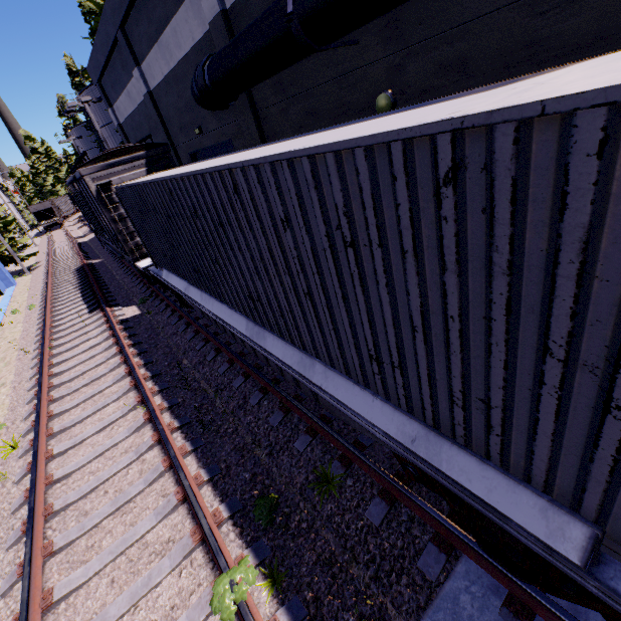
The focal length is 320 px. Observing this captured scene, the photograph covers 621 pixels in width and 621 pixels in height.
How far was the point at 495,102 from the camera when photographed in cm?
157

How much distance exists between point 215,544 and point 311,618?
1.35m

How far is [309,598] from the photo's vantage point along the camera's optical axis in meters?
3.52

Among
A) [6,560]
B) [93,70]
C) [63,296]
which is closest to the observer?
[6,560]

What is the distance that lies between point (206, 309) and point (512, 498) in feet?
19.6

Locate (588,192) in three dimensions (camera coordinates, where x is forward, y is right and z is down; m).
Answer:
(1.21, 1.06, -0.45)

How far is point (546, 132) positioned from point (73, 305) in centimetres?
1786

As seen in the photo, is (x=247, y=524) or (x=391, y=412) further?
(x=247, y=524)

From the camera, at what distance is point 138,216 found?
8811 millimetres

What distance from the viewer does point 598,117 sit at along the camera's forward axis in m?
1.09

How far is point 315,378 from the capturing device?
4.05 meters

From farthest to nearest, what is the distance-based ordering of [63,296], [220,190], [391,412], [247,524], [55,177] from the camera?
[55,177] > [63,296] > [247,524] > [220,190] > [391,412]

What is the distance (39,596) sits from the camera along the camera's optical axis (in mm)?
4182

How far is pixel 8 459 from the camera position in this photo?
6930 millimetres

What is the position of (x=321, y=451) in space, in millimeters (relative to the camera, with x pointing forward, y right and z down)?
(4984, 165, 2175)

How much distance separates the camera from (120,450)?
6180 millimetres

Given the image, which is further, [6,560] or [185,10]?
[185,10]

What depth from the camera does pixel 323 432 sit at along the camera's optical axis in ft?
16.9

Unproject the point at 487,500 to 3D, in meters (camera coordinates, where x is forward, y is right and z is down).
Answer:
(2.44, 1.35, 1.45)

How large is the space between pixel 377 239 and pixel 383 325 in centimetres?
81

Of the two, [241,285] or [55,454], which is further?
[55,454]

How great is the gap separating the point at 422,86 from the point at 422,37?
0.73 m

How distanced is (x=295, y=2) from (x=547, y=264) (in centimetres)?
664
